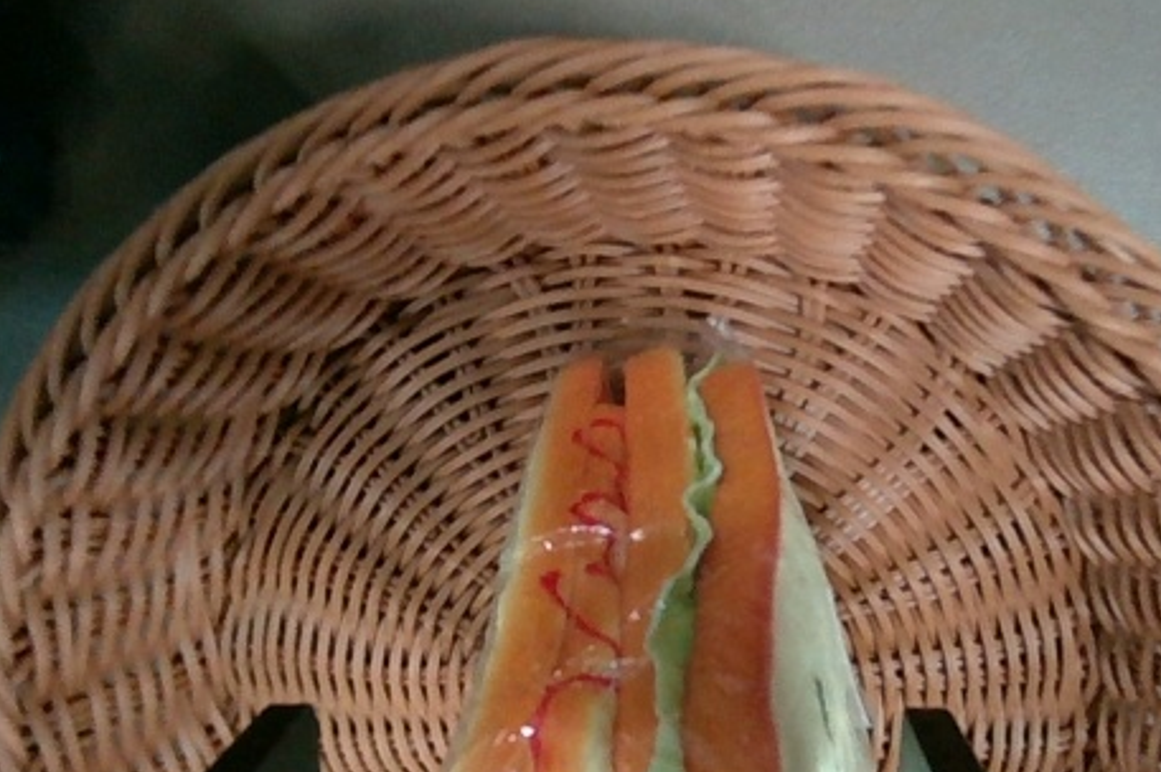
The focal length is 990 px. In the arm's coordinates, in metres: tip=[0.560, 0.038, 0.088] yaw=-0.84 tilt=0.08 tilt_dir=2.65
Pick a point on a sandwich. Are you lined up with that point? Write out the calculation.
Sandwich: at (659, 653)
Spot straight below the gripper: (617, 724)
Gap right in the image ~ 0.010 m
Gap up in the image ~ 0.020 m
Image right, in the arm's axes = (cos(yaw), sin(yaw)) = (cos(-0.84), sin(-0.84)) = (0.667, -0.745)
Image up, in the arm's axes = (-sin(yaw), cos(yaw)) = (0.745, 0.667)
Move = gap right * image right + gap up * image up = 0.010 * (0.667, -0.745) + 0.020 * (0.745, 0.667) = (0.022, 0.006) m
Target = tip + move = (0.560, 0.038) + (0.022, 0.006) = (0.582, 0.044) m
Distance to move = sqrt(0.022**2 + 0.006**2) = 0.023 m
Lined up (within 0.02 m)? 0.023 >= 0.02, so no
